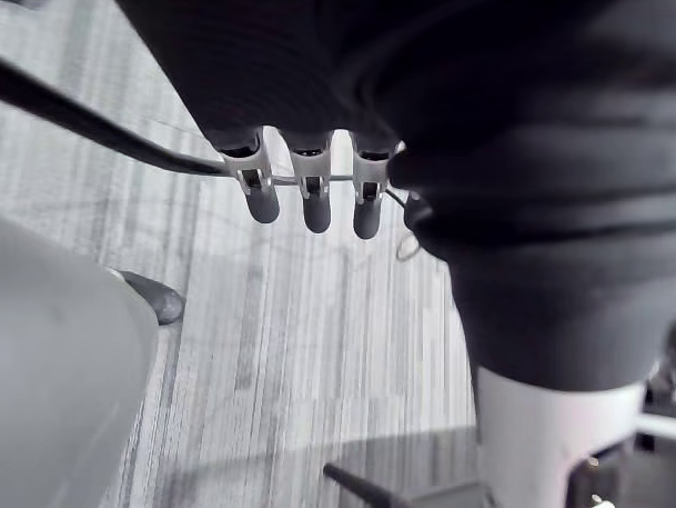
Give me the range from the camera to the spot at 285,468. 636 millimeters
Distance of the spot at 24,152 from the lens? 474 millimeters
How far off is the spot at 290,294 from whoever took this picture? 677 millimeters
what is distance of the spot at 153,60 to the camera 576 millimeters
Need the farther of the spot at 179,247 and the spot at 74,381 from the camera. the spot at 179,247
